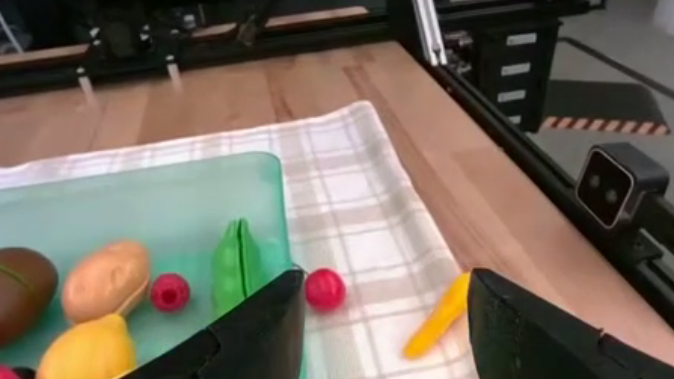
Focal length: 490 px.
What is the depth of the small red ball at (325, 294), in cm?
29.2
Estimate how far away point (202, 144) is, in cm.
46.6
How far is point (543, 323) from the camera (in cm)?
7.8
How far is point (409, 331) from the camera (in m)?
0.278
